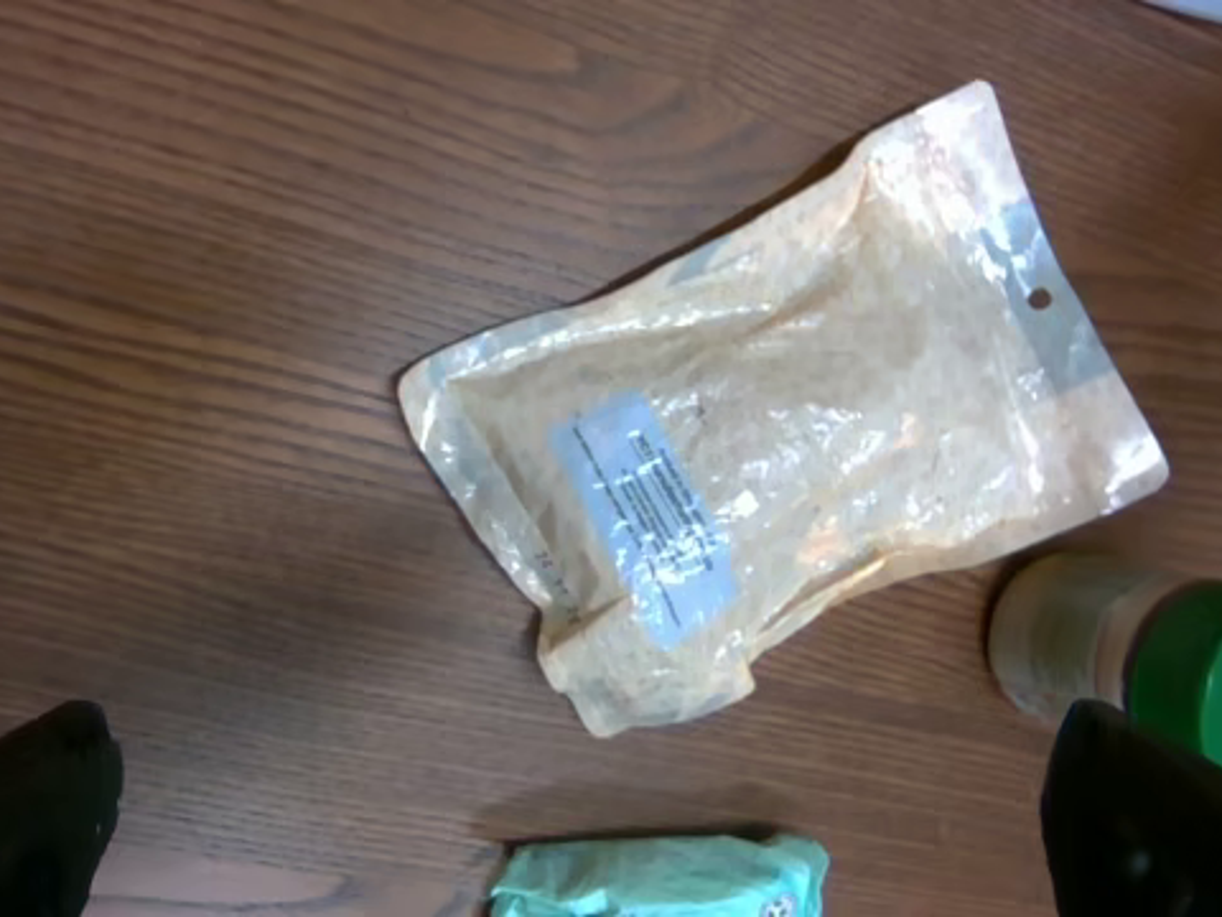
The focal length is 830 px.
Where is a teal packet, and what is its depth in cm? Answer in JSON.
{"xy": [655, 877], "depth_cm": 27.4}
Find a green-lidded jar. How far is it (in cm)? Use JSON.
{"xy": [1207, 653], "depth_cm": 24.6}
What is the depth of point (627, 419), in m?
0.26
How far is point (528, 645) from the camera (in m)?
0.28
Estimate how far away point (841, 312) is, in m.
0.28
